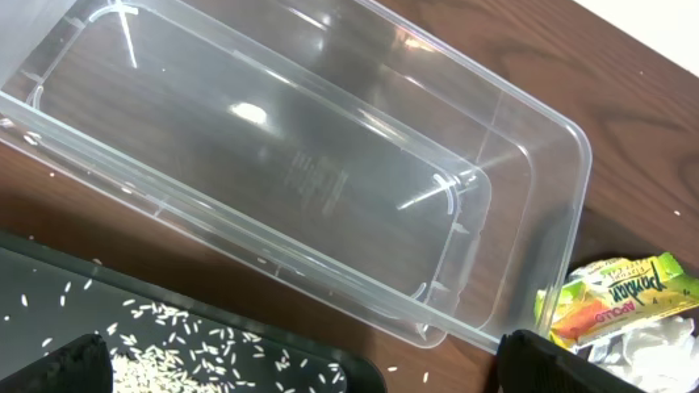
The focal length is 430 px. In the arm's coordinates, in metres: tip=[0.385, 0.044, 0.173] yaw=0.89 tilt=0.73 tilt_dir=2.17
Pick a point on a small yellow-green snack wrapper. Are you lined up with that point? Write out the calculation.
Small yellow-green snack wrapper: pixel (622, 293)
Spot straight below the gripper: (228, 326)
Error right in the image ≈ 0.293 m
Error up in the image ≈ 0.024 m
Image right, in the arm's axes = (cos(yaw), sin(yaw)) = (cos(0.89), sin(0.89)) = (0.629, 0.777)
Image up, in the arm's axes = (-sin(yaw), cos(yaw)) = (-0.777, 0.629)
Move = error right × image right + error up × image up = 0.293 × (0.629, 0.777) + 0.024 × (-0.777, 0.629) = (0.166, 0.243) m
Target = tip + move = (0.385, 0.044) + (0.166, 0.243) = (0.551, 0.287) m
Distance to move = √(0.166² + 0.243²) = 0.294 m
Lined up (within 0.02 m)? 0.294 ≥ 0.02, so no
